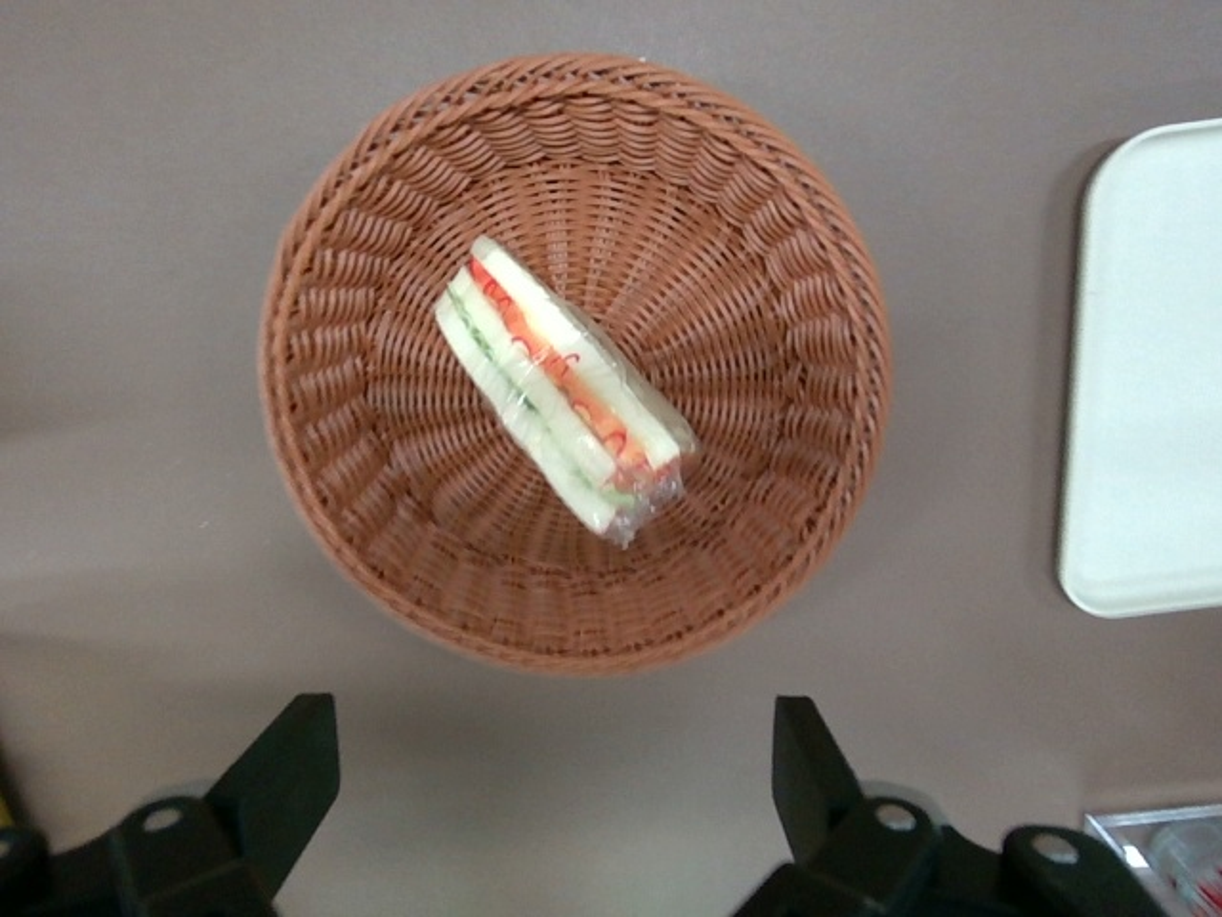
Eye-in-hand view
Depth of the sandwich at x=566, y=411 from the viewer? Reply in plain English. Looks like 294 mm.
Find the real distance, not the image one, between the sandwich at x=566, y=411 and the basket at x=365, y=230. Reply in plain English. ~136 mm
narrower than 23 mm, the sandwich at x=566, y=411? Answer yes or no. no
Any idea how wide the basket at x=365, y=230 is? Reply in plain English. Around 287 mm, I'd say.
